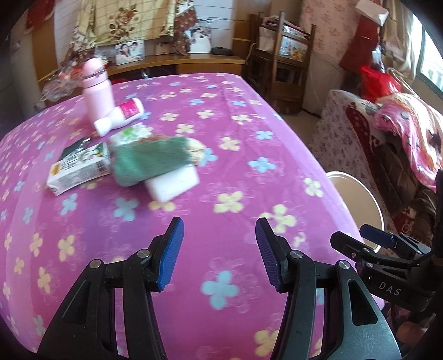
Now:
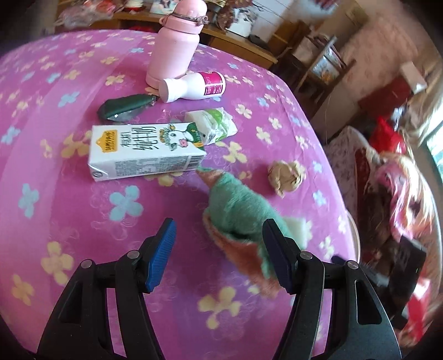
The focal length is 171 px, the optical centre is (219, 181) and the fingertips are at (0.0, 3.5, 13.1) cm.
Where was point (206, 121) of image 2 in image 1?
[117, 138]
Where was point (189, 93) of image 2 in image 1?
[114, 123]
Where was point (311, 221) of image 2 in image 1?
[241, 191]
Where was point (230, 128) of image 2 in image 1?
[141, 135]
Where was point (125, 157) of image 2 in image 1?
[62, 175]
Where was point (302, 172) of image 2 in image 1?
[232, 145]
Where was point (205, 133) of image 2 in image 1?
[113, 146]
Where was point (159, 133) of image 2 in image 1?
[79, 156]
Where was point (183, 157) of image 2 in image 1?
[90, 165]
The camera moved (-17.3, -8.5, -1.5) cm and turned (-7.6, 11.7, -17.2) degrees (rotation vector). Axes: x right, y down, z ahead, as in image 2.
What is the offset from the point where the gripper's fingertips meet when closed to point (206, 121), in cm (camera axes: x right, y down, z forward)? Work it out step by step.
Match in image 1: (117, 138)
Lens distortion: too large to triangulate
Estimated depth ≈ 21.8 cm
Right of the camera ≈ -1.7 cm
Down from the camera ≈ -7.9 cm
From the fingertips = (right, down, depth) - fingertips = (-1.7, -7.9, 21.8) - (0.0, 3.5, 13.1) = (-1.7, -11.4, 8.7) cm
Between the fingers? no
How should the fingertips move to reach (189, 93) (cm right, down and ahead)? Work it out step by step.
Match in image 1: (114, 123)
Lens distortion: too large to triangulate
Estimated depth ≈ 24.0 cm
Right of the camera ≈ -4.6 cm
Down from the camera ≈ -13.7 cm
From the fingertips = (right, down, depth) - fingertips = (-4.6, -13.7, 24.0) - (0.0, 3.5, 13.1) = (-4.6, -17.2, 10.9) cm
Between the fingers? no
